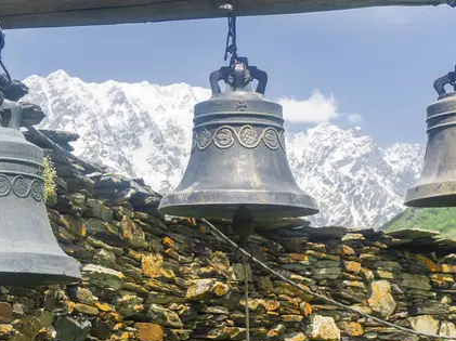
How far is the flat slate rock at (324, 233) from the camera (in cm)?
808.6
